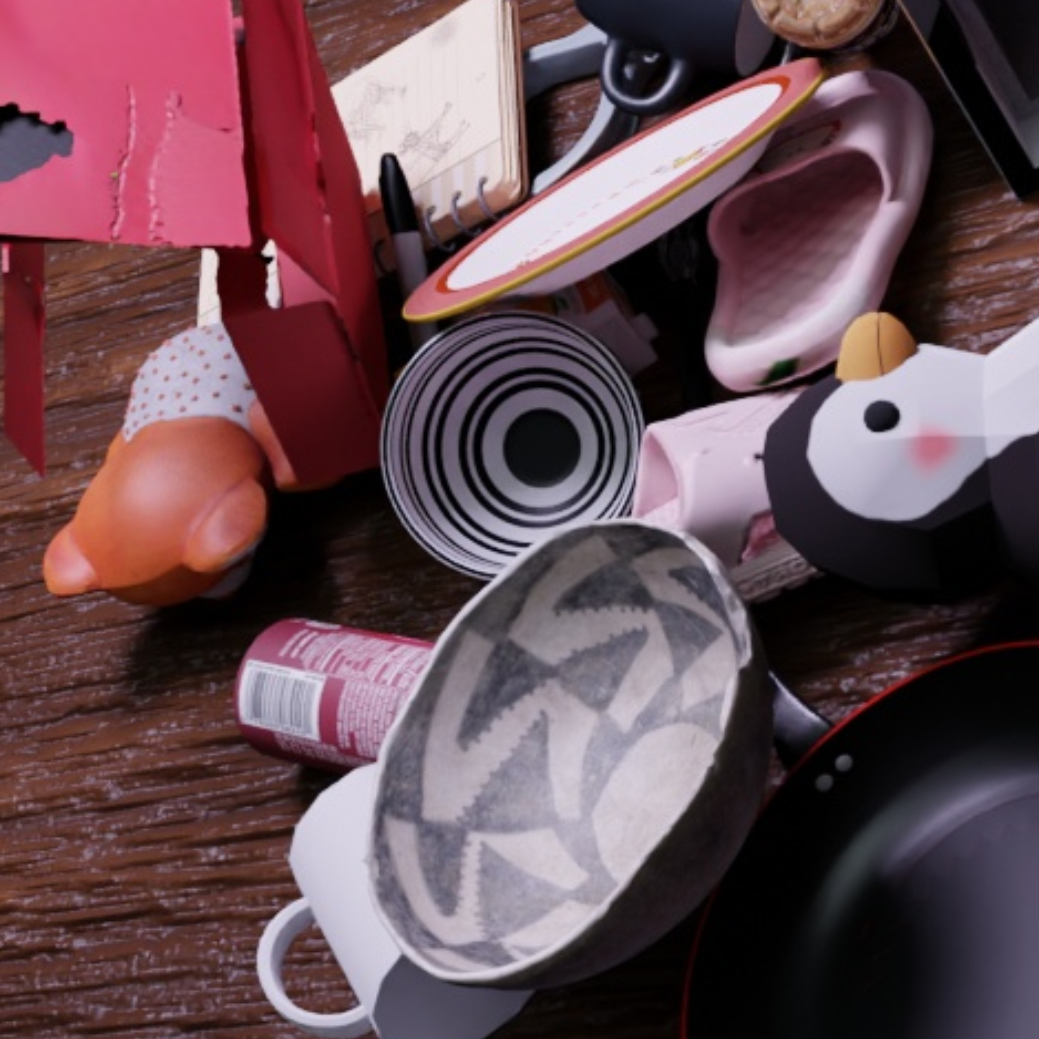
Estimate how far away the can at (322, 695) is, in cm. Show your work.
Edge pixels: (239, 666), (428, 665)
Physical size across the line of sight ≈ 8.3 cm
Size in the image = √((428 - 239)² + (666 - 665)²) = 189 px
Focal length ≈ 2030 px
Depth = focal length × physical size / size in the image = 2030 × 8.3 / 189 = 89.1 cm
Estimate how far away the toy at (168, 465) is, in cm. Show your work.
Edge pixels: (220, 324), (79, 595)
Physical size across the line of sight ≈ 15.5 cm
Size in the image = √((220 - 79)² + (595 - 324)²) = 305 px
Depth = focal length × physical size / size in the image = 2030 × 15.5 / 305 = 103.2 cm
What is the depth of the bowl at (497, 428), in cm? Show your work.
Edge pixels: (494, 311), (494, 576)
Physical size across the line of sight ≈ 12.1 cm
Size in the image = 576 - 311 = 265 px
Depth = focal length × physical size / size in the image = 2030 × 12.1 / 265 = 92.7 cm
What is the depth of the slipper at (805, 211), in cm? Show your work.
Edge pixels: (926, 106), (706, 363)
Physical size across the line of sight ≈ 15.4 cm
Size in the image = √((926 - 706)² + (363 - 106)²) = 338 px
Depth = focal length × physical size / size in the image = 2030 × 15.4 / 338 = 92.5 cm
